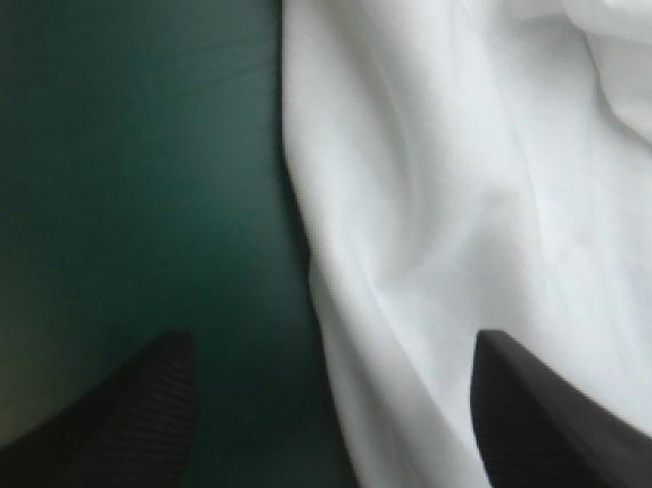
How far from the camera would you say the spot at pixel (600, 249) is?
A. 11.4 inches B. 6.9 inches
B.
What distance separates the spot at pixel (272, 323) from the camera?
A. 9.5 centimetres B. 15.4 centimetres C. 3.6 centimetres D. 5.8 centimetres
B.
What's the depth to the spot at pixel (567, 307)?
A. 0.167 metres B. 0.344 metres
A.
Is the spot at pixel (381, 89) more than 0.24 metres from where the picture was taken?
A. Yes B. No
B.
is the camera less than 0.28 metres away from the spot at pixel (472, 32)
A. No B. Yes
B.
